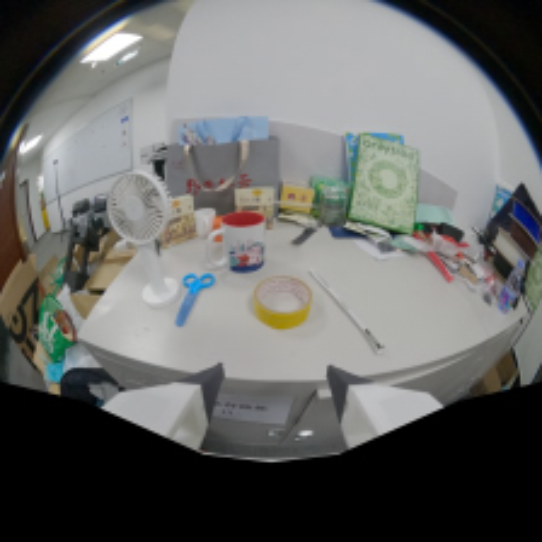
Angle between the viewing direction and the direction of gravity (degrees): 55
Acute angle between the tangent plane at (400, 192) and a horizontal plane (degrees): 66
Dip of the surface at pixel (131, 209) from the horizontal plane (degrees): 86
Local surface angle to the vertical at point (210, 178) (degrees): 5
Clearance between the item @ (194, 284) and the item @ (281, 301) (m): 0.088
